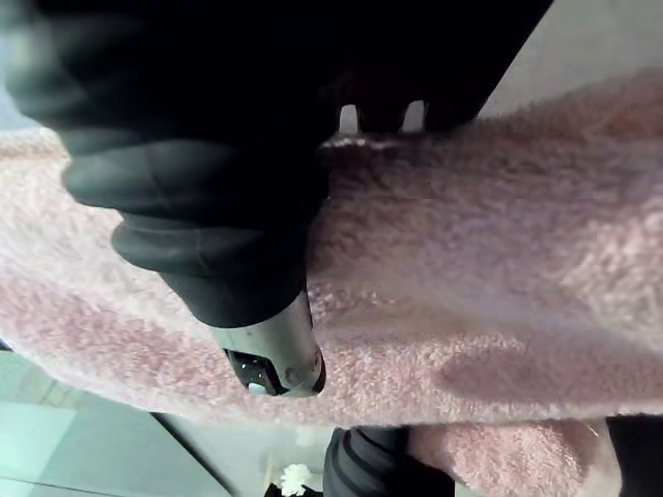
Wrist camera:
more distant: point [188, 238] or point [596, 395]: Point [596, 395].
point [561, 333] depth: 14 cm.
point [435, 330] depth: 13 cm.
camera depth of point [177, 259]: 7 cm.
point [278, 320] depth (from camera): 8 cm.
